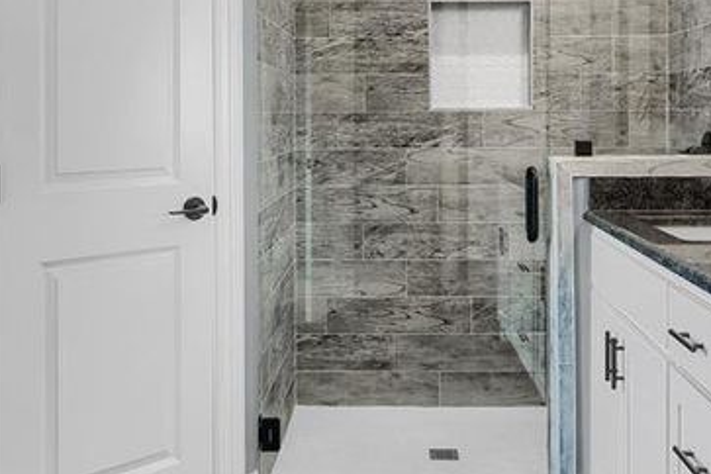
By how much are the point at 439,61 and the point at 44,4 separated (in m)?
1.54

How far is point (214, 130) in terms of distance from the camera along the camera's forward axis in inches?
98.9

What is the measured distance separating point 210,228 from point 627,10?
1773 mm

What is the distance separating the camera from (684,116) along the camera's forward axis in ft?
10.1

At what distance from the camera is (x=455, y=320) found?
3246 mm

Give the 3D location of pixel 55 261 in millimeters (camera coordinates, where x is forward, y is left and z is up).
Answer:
(2262, 782, -52)

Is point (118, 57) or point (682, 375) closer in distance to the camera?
point (682, 375)

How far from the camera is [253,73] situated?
2581 mm

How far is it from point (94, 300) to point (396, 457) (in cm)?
128

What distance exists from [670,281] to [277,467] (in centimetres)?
170

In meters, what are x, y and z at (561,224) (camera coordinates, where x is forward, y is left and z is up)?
(2.50, -0.61, 0.05)

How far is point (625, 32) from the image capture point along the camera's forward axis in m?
3.11

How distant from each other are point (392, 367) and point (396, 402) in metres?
0.13

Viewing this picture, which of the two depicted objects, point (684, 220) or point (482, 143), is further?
point (482, 143)

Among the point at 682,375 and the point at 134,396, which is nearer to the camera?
the point at 682,375

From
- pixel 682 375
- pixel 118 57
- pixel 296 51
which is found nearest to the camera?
pixel 682 375

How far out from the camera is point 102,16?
88.1 inches

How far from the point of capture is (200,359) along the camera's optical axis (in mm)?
2589

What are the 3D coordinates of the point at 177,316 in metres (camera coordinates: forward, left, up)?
(2.52, 0.51, -0.22)

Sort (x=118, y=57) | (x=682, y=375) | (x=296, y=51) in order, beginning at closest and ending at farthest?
(x=682, y=375), (x=118, y=57), (x=296, y=51)

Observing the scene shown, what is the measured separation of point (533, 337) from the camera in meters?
2.87

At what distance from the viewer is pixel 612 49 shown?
123 inches

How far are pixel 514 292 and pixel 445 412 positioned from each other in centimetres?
56
